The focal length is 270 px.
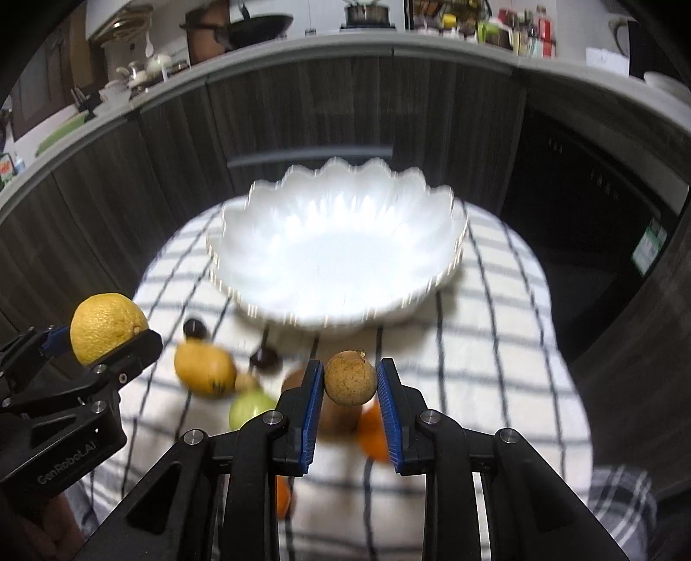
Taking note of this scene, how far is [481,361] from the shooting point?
0.742ft

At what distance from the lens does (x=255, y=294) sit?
0.899ft

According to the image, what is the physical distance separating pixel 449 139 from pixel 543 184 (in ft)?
1.06

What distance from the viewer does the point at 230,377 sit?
0.21m

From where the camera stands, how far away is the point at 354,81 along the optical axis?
22.92 inches

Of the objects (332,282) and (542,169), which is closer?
(332,282)

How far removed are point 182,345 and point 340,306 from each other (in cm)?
16.6

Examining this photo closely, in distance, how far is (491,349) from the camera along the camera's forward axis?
234 mm

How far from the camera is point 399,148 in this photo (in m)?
0.74

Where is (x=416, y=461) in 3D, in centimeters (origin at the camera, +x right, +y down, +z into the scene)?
(1.8, 4.4, 6.0)

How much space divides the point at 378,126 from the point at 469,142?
0.29 m

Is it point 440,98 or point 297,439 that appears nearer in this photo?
point 297,439

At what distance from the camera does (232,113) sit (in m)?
0.67

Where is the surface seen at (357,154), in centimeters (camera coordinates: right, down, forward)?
(2.4, -45.7, 76.8)

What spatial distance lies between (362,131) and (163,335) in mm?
762

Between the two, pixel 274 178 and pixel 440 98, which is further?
pixel 274 178

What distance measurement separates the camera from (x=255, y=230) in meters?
0.33

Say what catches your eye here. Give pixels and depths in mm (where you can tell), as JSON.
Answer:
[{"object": "bowl", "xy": [449, 242]}, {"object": "small round brown fruit", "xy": [350, 379], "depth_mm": 110}, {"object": "yellow fruit", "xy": [205, 369], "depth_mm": 199}]
